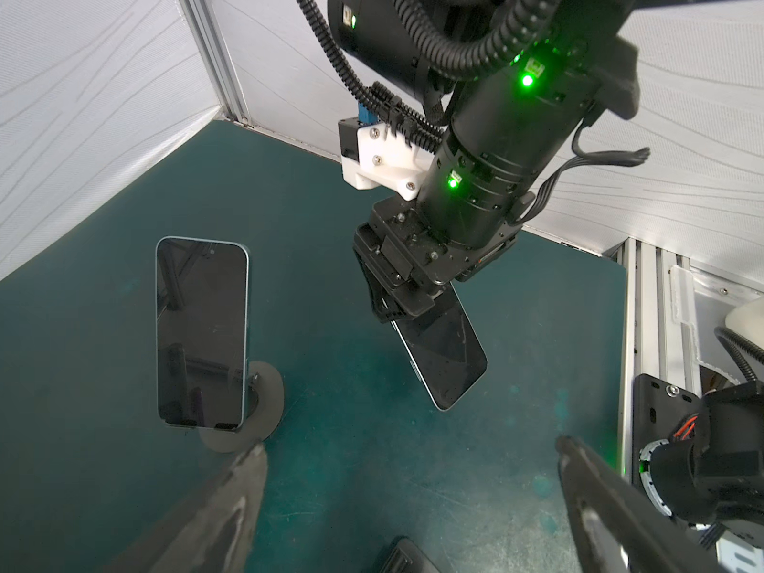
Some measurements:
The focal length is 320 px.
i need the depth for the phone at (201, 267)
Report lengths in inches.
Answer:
Approximately 9.7 inches
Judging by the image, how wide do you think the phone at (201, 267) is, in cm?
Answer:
Approximately 7.0 centimetres
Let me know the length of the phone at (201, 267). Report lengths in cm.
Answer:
Approximately 14.5 centimetres
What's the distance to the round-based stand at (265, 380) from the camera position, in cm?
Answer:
Approximately 34.2 centimetres
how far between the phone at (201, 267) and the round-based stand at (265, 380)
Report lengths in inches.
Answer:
Approximately 5.7 inches
